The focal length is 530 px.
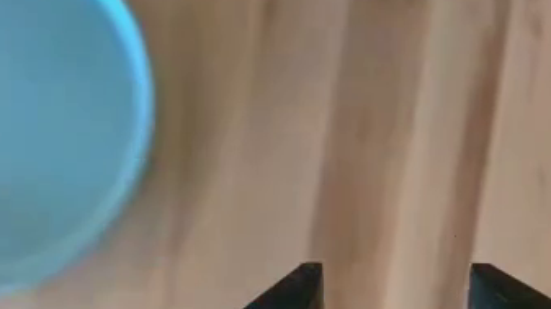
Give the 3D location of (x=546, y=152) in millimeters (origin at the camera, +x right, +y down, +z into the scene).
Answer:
(148, -2, 271)

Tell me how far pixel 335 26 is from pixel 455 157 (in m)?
0.094

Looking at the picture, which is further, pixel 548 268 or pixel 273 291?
pixel 548 268

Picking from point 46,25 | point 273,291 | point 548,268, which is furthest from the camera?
point 46,25

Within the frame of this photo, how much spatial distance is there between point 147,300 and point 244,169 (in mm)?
84

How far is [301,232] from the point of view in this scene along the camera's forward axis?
27.8 centimetres

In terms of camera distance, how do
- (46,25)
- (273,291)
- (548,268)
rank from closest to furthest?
1. (273,291)
2. (548,268)
3. (46,25)

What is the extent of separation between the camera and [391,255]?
27.3 centimetres

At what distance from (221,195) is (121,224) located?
5.3 centimetres

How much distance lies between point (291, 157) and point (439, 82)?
0.089 meters

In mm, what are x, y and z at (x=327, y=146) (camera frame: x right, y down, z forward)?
(28, -4, 281)

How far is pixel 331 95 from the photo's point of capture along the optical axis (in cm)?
28.3

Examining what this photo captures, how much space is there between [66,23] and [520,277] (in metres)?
0.272

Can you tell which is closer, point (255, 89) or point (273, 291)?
point (273, 291)

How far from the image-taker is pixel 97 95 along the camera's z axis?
0.289m

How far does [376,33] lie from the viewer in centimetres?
28.4

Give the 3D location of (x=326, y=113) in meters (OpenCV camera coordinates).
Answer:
(0.028, -0.021, 0.282)

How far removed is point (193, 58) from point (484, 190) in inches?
6.67

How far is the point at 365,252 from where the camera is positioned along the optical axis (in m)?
0.274

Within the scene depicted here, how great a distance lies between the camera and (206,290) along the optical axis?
0.915ft

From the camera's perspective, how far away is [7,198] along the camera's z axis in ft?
0.947

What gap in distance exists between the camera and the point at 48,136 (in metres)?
0.290

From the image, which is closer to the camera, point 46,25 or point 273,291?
point 273,291
